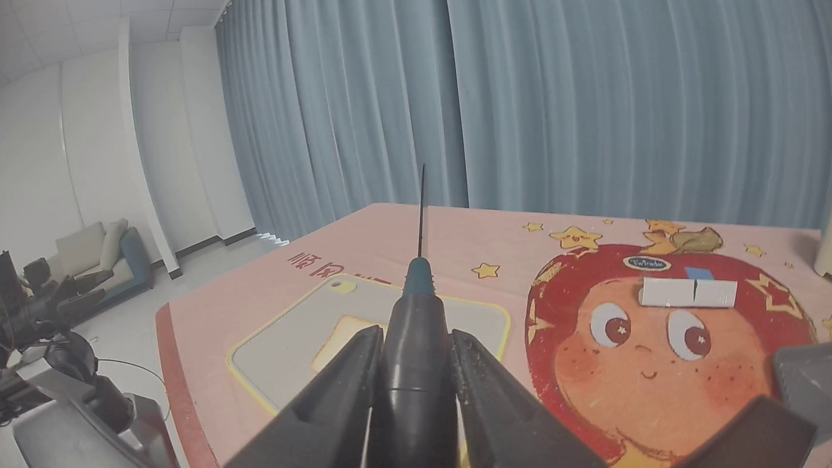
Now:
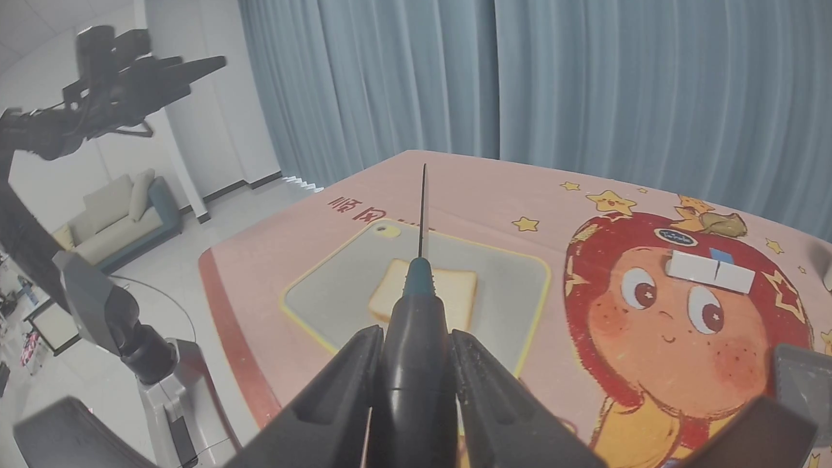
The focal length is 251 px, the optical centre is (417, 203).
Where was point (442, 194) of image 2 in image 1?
[402, 246]
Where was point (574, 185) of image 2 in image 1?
[537, 226]
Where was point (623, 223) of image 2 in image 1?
[589, 257]
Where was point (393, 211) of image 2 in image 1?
[351, 266]
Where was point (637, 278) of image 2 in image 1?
[607, 313]
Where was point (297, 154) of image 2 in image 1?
[271, 210]
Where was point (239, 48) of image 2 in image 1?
[217, 102]
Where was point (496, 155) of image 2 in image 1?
[465, 204]
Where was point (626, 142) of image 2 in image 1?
[590, 177]
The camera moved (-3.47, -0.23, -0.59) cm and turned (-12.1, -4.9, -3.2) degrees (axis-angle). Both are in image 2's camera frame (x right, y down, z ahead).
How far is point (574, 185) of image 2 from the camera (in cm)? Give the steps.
In image 1: (537, 226)
Lens distortion: too large to triangulate
Depth by eye ≈ 40.2 cm
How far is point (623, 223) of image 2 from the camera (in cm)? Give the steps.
In image 1: (589, 257)
Lens distortion: too large to triangulate
Depth by eye ≈ 29.1 cm
